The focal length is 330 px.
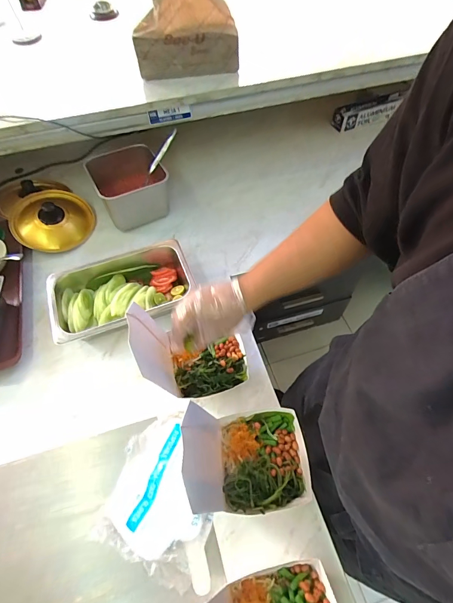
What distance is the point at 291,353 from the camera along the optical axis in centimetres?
139.0

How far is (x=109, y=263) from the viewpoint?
2.166 ft

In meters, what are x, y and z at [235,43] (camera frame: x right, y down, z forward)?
(0.020, -0.544, 0.705)

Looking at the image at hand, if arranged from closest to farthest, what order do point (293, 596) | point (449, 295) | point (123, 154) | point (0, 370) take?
1. point (449, 295)
2. point (293, 596)
3. point (0, 370)
4. point (123, 154)

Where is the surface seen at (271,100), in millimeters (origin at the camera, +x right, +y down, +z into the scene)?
(105, -475, 787)

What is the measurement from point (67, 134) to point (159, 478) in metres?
0.671

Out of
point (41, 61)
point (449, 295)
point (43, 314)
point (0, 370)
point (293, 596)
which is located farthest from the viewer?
point (41, 61)

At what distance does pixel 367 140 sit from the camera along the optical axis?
1034 mm

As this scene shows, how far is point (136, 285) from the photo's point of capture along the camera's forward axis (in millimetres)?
665

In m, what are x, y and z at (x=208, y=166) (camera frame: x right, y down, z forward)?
(-0.046, -0.353, 0.874)

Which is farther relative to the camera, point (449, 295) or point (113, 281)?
point (113, 281)

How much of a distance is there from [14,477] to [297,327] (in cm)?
86.5

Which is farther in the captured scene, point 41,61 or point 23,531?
point 41,61

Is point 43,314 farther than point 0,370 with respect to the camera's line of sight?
Yes

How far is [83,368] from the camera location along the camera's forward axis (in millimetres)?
601

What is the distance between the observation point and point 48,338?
2.092 feet

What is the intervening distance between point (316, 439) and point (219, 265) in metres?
0.393

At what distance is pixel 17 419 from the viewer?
55.9 cm

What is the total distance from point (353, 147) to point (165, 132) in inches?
23.88

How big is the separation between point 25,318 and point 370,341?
0.626m

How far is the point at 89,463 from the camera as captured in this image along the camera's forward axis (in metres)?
0.519

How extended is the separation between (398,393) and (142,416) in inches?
16.81

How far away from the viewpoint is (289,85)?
2.485 feet
